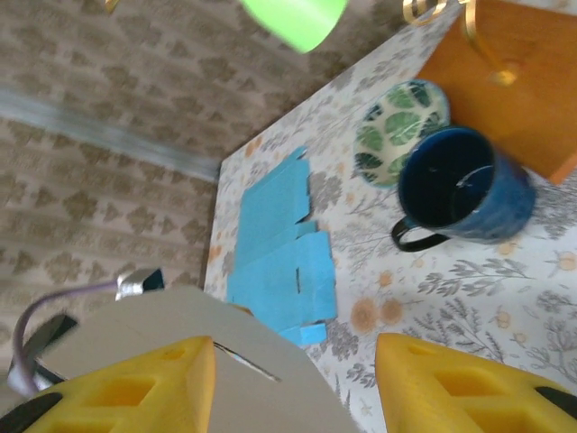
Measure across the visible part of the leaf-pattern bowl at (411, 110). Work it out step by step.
True span ≈ 12.2 cm
Opposite edges: (358, 173), (436, 86)
Apparent span = √((436 − 358)² + (173 − 86)²) = 117 px
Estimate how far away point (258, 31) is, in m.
0.540
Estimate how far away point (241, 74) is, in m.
0.636
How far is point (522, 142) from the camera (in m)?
0.309
